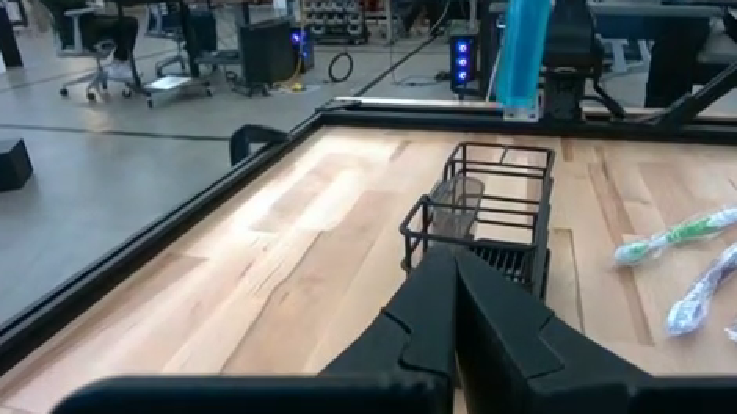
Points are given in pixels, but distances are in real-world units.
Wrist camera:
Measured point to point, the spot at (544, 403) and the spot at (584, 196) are 56 centimetres apart.
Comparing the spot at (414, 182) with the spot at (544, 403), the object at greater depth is the spot at (414, 182).
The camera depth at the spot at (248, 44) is 374 centimetres.
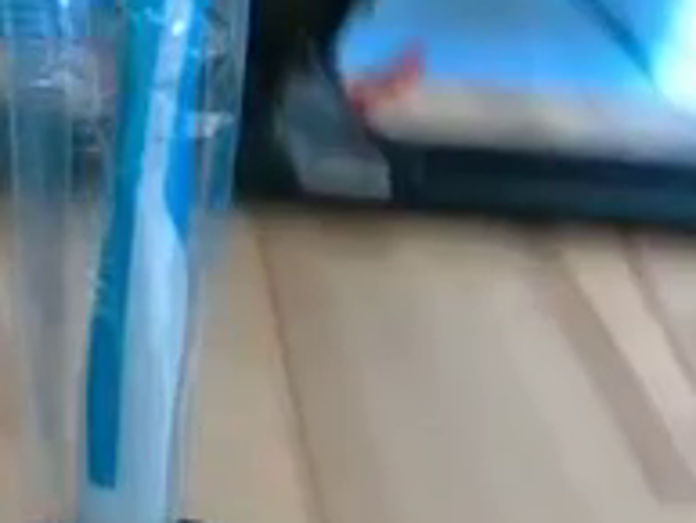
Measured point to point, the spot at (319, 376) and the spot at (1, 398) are 14 centimetres apart.
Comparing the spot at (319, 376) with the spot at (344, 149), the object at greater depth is the spot at (344, 149).
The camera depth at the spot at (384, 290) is 60 centimetres.
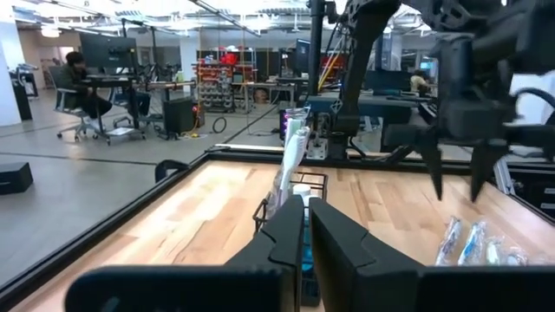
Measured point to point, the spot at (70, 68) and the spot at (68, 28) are 162 centimetres apart.
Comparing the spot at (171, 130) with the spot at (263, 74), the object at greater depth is the spot at (263, 74).
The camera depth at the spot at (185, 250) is 43 centimetres.
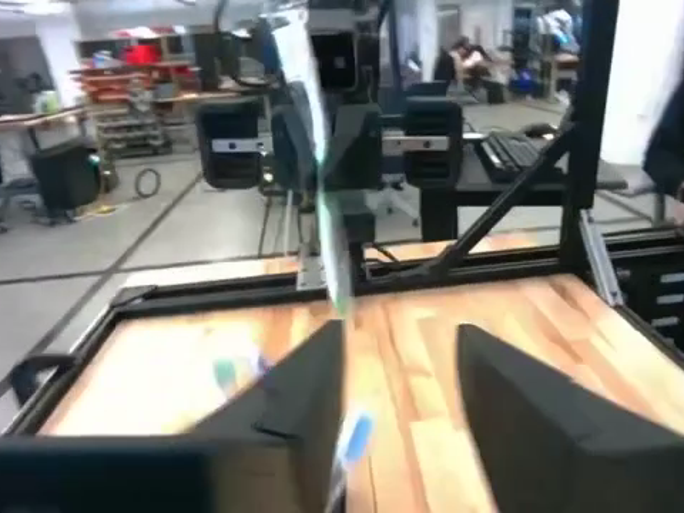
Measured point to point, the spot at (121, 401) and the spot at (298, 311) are 27 centimetres apart.
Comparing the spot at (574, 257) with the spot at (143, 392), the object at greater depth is the spot at (574, 257).
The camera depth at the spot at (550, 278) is 74 centimetres.
